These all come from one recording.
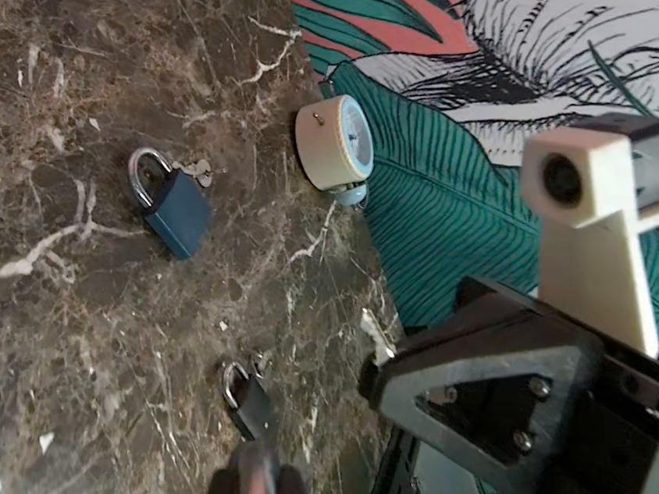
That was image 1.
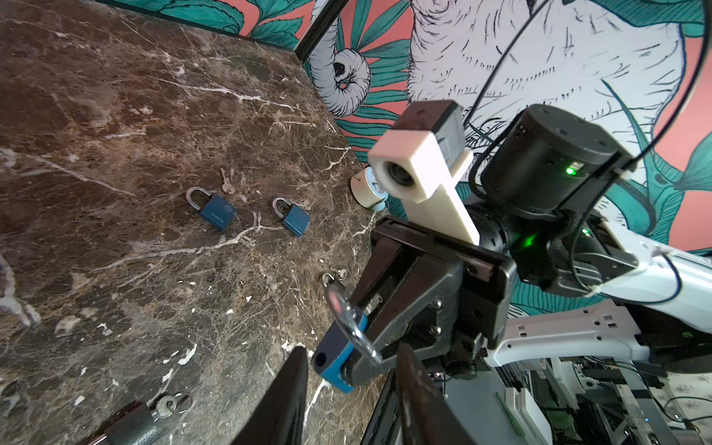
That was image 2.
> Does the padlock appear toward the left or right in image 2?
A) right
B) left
B
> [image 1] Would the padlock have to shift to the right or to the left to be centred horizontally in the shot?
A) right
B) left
A
